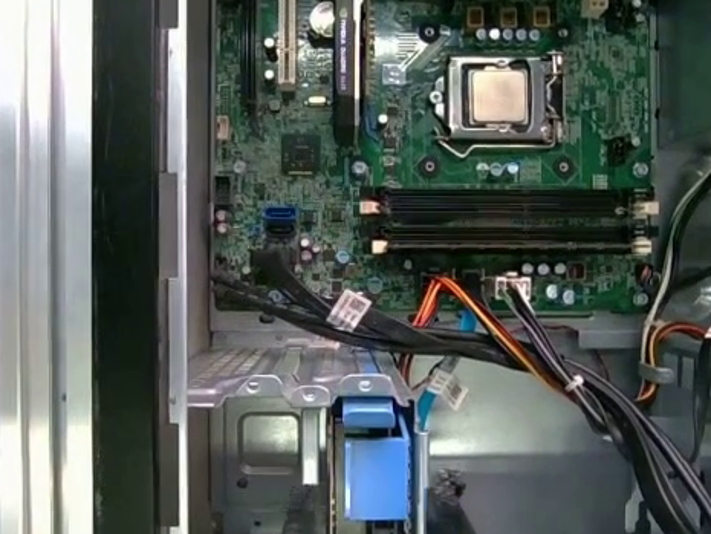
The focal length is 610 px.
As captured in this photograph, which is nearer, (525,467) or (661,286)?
(661,286)

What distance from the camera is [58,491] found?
34.7cm

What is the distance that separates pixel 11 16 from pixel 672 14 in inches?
14.89

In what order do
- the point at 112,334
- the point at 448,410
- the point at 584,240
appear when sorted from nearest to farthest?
the point at 112,334 → the point at 584,240 → the point at 448,410

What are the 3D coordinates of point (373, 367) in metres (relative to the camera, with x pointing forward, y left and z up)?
(0.228, -0.007, -0.038)

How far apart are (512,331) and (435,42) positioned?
16.5 cm

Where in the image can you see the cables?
(505,337)

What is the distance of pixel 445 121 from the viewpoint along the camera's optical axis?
13.26 inches

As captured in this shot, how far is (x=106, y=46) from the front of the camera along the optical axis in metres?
0.176

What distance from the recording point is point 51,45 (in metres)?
0.348

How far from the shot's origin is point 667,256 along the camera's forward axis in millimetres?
338

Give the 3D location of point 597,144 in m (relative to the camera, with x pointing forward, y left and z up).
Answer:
(0.342, -0.135, 0.068)

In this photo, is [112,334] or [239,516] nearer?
[112,334]

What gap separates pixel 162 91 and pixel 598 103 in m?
0.256

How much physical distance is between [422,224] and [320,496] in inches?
8.19

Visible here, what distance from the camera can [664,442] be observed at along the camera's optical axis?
26.7cm

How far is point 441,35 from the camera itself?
0.340 m

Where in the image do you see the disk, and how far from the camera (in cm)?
(376, 456), 19.6 cm

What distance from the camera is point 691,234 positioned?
0.351 metres
